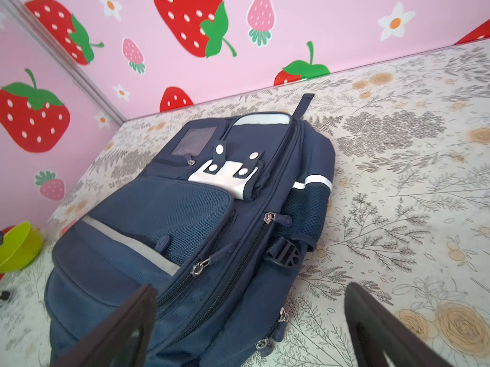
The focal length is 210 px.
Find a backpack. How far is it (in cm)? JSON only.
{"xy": [209, 230], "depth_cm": 20.5}
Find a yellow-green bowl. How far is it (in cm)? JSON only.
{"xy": [11, 256], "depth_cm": 44.5}
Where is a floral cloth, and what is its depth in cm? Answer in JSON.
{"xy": [434, 124], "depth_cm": 32.2}
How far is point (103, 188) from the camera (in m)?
0.569
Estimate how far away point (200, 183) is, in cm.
27.9
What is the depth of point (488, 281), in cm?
20.1
